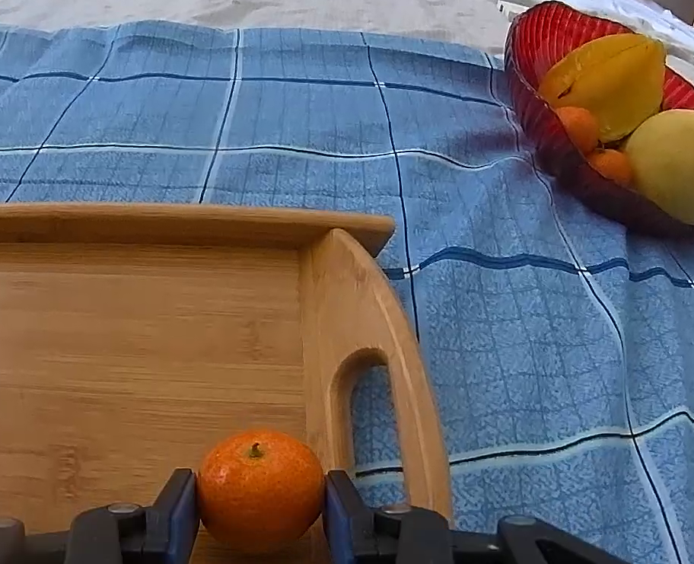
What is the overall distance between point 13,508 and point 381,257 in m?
0.192

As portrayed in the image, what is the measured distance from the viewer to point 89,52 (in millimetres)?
406

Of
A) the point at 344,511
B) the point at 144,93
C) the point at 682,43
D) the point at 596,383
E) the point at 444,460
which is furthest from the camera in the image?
the point at 682,43

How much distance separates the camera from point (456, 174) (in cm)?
33.9

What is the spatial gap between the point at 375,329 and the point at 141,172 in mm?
177

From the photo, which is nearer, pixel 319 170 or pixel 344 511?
pixel 344 511

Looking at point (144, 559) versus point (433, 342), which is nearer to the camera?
point (144, 559)

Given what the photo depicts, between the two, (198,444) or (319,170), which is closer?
(198,444)

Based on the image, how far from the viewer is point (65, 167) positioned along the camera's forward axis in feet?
0.963

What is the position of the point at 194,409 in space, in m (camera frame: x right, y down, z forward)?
(-0.053, 0.045, 0.191)

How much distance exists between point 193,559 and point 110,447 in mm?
50

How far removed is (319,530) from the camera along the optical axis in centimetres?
16.5

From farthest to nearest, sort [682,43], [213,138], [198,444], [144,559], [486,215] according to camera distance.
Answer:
[682,43] → [213,138] → [486,215] → [198,444] → [144,559]

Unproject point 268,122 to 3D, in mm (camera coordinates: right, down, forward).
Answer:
(-48, -103, 353)

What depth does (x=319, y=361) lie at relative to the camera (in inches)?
8.24

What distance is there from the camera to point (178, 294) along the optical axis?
0.228 meters

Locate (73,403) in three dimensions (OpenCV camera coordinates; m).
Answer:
(-0.097, 0.042, 0.183)

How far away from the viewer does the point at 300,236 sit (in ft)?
0.836

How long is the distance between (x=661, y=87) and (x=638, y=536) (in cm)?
31.6

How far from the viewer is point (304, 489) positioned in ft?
0.424

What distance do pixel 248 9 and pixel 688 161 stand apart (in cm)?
45.9

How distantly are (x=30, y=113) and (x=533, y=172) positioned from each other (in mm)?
338

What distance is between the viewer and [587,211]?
34.4 centimetres
